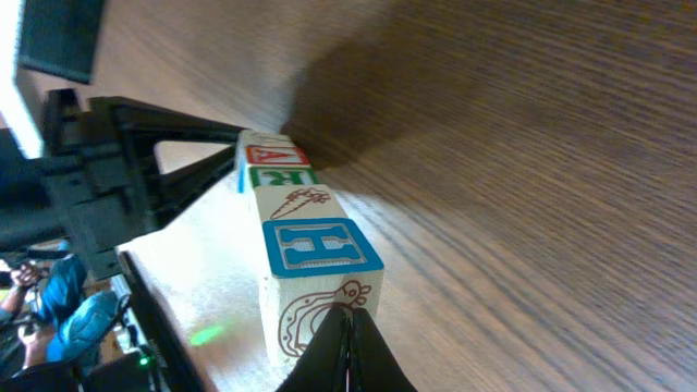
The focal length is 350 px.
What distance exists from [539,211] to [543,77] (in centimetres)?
4.8

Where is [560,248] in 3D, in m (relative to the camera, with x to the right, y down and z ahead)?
(0.077, 0.019, 0.126)

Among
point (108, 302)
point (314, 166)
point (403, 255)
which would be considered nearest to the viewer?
point (403, 255)

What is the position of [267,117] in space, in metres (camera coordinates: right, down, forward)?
(-0.053, -0.053, 0.242)

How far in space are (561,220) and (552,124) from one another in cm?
3.4

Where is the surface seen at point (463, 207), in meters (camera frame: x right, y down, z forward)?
(0.050, 0.005, 0.151)

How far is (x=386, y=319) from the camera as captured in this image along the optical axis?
0.622 feet

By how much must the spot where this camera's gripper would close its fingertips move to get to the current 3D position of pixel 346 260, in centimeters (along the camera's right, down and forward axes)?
(0.1, -1.7, 0.2)

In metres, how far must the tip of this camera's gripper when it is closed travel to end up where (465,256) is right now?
0.078

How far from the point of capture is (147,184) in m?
0.184

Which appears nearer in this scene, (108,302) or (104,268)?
(104,268)

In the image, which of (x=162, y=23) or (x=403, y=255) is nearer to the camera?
(x=403, y=255)

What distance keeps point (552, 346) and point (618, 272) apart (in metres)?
0.038

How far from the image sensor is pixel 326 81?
0.650 ft

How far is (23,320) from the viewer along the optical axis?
4.522ft

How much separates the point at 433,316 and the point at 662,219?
3.79 inches

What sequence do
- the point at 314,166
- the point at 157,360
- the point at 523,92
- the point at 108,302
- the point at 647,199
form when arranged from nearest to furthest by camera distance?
the point at 647,199 → the point at 523,92 → the point at 314,166 → the point at 157,360 → the point at 108,302

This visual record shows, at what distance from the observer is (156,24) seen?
356 mm

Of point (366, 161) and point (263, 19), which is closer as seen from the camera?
point (366, 161)

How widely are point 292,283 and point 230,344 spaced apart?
0.285 metres

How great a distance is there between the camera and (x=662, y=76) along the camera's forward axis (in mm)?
102

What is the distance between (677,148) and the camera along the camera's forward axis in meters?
0.102

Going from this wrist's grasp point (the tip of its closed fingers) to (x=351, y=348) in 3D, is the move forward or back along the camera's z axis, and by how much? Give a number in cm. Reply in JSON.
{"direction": "back", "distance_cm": 1.8}

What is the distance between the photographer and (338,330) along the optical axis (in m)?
0.078

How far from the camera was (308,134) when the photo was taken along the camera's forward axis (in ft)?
0.702

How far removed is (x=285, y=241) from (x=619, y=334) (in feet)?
0.378

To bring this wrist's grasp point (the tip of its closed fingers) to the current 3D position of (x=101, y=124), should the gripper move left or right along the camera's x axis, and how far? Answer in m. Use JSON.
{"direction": "left", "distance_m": 0.110}
